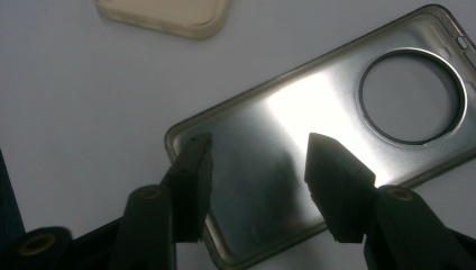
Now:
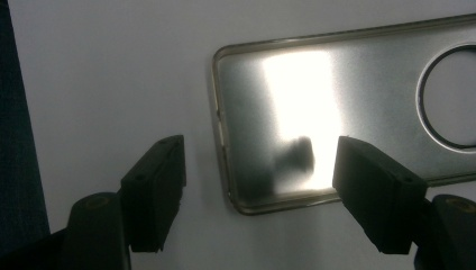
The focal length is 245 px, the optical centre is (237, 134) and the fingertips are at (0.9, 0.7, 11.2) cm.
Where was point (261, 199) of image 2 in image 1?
[248, 251]
